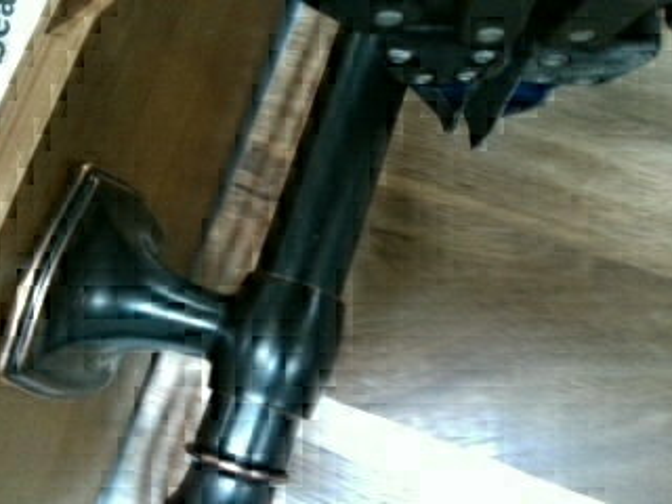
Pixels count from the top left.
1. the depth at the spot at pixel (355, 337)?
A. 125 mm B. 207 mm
B
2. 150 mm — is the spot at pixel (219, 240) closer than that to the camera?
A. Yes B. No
B
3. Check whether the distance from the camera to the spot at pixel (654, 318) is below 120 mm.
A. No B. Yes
A
